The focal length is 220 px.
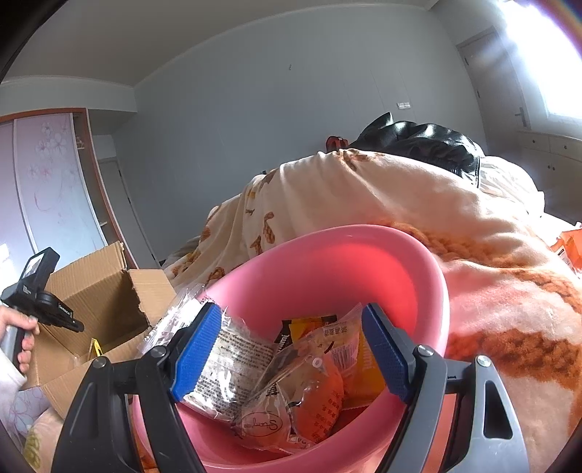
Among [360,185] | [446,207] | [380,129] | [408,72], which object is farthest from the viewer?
[408,72]

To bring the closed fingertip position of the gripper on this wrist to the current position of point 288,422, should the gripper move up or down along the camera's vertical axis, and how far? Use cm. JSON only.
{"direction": "down", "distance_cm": 8.4}

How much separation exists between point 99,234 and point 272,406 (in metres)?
2.295

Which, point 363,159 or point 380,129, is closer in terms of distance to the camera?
point 363,159

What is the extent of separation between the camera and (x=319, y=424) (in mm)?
113

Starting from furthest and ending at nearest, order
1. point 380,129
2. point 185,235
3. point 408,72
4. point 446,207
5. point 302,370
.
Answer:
1. point 185,235
2. point 408,72
3. point 380,129
4. point 446,207
5. point 302,370

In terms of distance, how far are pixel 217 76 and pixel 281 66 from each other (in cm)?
76.9

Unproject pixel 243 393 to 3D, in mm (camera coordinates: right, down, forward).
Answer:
(-48, 155, 199)

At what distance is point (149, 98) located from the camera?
2.081m

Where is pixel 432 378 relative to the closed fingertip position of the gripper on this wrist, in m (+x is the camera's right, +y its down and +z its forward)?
(0.048, 0.008, -0.075)

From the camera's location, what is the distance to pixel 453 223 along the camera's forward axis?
0.776ft

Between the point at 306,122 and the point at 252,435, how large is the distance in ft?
8.388

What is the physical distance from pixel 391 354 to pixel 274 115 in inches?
101.85

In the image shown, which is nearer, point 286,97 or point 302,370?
point 302,370

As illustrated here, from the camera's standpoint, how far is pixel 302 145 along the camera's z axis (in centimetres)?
228.2

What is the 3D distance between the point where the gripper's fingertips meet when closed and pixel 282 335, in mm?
199

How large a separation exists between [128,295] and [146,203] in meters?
3.013

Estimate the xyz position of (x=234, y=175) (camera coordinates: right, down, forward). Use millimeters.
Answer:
(-634, -844, 2474)

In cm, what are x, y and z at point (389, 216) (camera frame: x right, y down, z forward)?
(14.3, -4.4, 29.4)

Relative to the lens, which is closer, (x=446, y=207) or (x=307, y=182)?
(x=446, y=207)

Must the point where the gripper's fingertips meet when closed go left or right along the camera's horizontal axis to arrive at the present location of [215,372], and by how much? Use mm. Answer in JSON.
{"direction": "left", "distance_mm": 79}

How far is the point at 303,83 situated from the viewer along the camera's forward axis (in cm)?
198.7

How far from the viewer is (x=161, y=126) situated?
2.251 metres

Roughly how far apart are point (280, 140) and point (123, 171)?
7.813ft

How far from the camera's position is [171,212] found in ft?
8.908

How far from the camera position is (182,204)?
266.4 cm

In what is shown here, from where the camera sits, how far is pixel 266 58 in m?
1.871
